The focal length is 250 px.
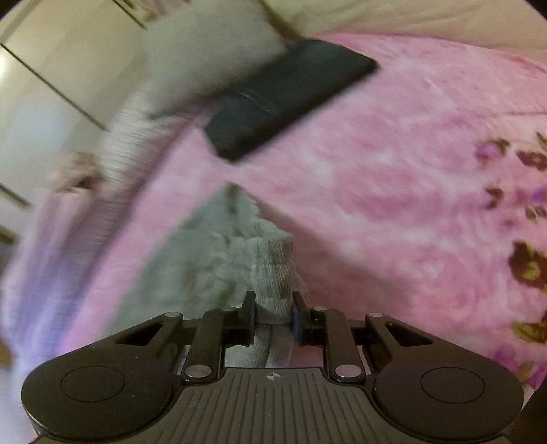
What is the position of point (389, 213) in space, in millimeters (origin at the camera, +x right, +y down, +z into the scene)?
(126, -21, 243)

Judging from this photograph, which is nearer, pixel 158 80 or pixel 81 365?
pixel 81 365

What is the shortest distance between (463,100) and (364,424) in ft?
1.222

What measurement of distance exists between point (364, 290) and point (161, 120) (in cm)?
62.7

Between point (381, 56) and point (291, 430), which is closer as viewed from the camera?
point (291, 430)

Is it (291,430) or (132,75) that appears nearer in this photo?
(291,430)

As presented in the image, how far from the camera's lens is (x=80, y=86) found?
1.195 metres

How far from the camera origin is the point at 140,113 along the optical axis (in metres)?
0.650

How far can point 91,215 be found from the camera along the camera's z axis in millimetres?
537

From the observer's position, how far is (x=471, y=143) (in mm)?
206

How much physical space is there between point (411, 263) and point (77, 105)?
207.2cm

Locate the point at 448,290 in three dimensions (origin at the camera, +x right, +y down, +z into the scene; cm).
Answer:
(15.7, 4.9, 17.6)

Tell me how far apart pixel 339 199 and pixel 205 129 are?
378mm

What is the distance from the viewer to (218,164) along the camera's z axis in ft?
1.538

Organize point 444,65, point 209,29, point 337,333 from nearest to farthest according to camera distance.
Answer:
point 337,333
point 444,65
point 209,29

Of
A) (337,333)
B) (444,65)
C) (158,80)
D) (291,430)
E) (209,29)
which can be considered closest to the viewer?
(291,430)

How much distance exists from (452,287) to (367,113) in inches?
10.32

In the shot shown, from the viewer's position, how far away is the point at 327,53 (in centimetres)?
39.4

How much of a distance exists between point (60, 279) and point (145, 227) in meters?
0.355

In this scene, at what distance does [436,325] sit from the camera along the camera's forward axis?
170mm

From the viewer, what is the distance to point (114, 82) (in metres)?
1.340

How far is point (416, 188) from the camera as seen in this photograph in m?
0.234

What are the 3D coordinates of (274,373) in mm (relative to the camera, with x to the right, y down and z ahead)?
(1, 35, 58)
